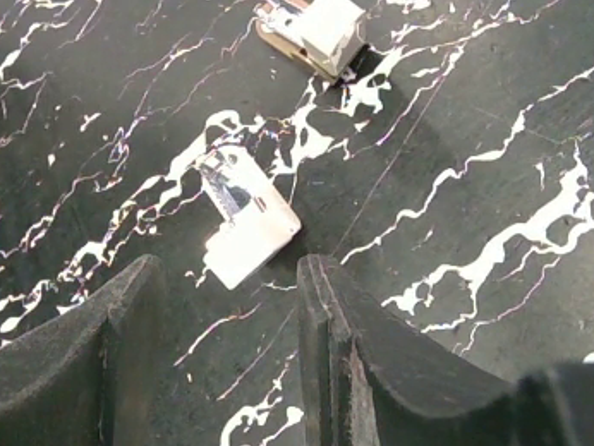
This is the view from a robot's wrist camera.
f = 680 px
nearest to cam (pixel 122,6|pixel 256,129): Pixel 256,129
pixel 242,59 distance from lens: 351 millimetres
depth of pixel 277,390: 297 millimetres
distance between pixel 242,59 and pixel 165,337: 148 millimetres
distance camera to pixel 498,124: 279 millimetres
